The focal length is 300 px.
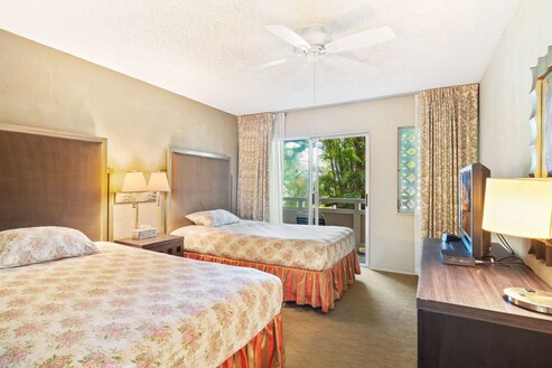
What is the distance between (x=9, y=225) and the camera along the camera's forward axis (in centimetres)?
245

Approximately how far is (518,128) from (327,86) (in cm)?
233

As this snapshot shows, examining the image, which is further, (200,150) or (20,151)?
(200,150)

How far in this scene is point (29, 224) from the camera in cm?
258

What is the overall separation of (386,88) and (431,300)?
3498 millimetres

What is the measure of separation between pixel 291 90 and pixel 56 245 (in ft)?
10.6

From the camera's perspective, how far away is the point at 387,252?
183 inches

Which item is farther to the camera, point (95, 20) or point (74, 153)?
point (74, 153)

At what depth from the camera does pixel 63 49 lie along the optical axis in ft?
9.30

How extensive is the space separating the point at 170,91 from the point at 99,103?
1.11 m

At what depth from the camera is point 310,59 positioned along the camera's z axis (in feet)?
9.73

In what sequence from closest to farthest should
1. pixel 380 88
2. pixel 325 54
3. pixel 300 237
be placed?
pixel 325 54
pixel 300 237
pixel 380 88

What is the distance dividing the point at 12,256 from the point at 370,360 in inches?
107

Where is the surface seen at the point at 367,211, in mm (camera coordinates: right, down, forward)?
(1440, 435, 4765)

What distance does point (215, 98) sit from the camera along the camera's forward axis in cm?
455

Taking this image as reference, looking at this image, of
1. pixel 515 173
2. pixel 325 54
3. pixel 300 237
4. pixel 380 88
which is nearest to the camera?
pixel 515 173

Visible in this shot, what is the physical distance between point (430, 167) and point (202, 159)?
333cm

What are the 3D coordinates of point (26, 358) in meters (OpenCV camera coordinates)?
(-0.89, 0.62, 1.06)

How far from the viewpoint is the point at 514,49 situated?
7.38 ft

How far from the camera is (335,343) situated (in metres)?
2.52

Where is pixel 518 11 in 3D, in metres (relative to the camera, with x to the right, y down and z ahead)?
(1.73, -1.24, 2.17)

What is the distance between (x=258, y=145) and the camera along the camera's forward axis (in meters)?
5.44
